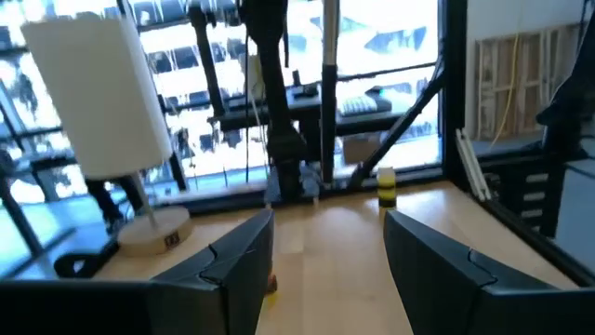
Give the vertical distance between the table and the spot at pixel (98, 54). 14.0 inches.
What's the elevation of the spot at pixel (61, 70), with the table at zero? 13.4 inches.
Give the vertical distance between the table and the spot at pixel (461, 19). 12.4 inches.
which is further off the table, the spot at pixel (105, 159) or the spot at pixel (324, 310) The spot at pixel (105, 159).
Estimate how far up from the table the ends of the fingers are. 9.8 inches.
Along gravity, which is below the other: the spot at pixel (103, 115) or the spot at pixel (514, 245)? The spot at pixel (514, 245).
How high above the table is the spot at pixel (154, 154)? 7.1 inches.
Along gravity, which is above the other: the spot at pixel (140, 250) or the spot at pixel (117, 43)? The spot at pixel (117, 43).
